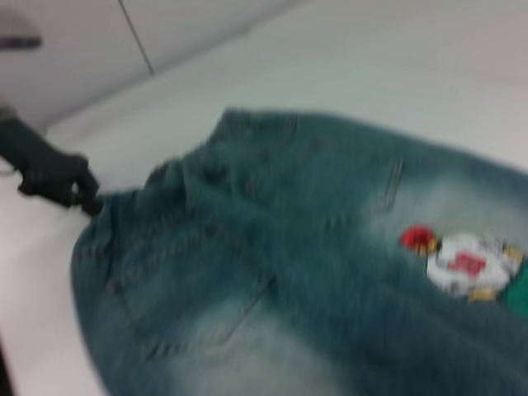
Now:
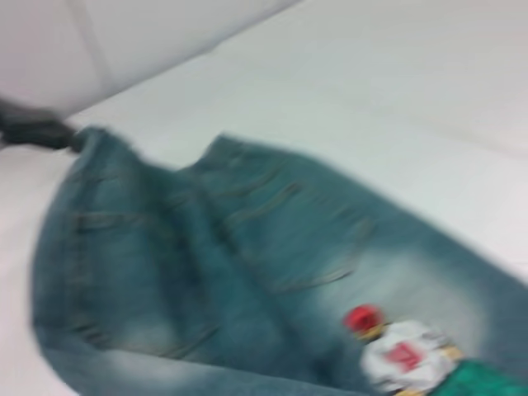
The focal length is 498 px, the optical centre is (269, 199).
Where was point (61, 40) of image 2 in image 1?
[101, 20]
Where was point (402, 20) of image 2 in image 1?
out of view
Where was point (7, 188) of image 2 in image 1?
hidden
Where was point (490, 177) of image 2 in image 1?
out of view
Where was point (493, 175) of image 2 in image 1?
out of view
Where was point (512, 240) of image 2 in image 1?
out of view
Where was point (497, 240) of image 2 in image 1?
out of view
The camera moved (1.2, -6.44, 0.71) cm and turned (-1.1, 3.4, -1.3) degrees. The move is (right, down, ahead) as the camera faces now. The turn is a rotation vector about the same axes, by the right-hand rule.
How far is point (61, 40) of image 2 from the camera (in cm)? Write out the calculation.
Match in image 1: (101, 20)
Lens distortion: small
Without the rotation = (101, 20) rotated by (1.1, -3.4, 1.3) degrees = (70, 1)
Shift in y = 1 - 40 = -39 px
Pixels from centre = 1 - 199 = -198 px
Depth = (focal length * move down - pixels from centre * move ahead) / shift = (498 * (-6.44) - (-198) * 0.71) / (-39) = (-3207.12 - (-140.58)) / (-39) = -3066.54 / (-39) = 78.6 cm
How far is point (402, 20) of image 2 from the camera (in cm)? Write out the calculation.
Match in image 1: out of view, so can't triangulate
Depth by eye: about 82.1 cm
